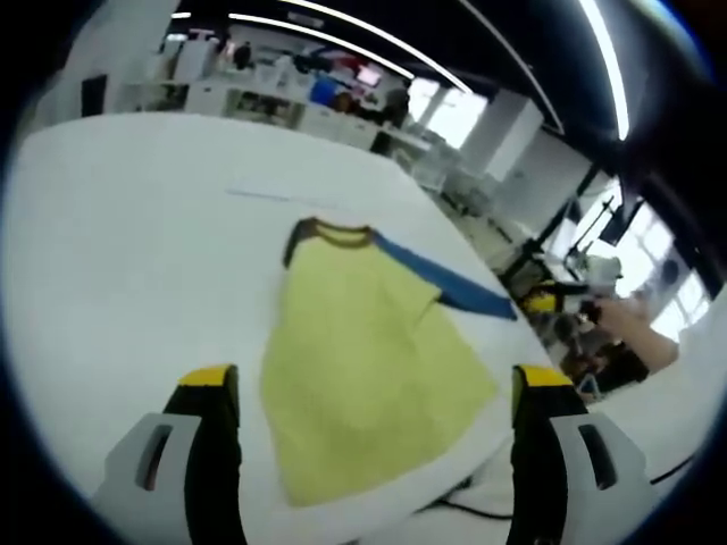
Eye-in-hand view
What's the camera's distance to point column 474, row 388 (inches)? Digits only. 12.9
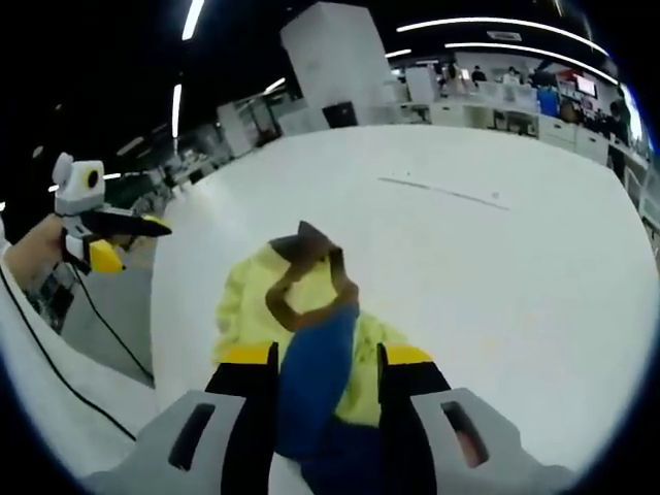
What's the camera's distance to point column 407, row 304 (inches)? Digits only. 8.2
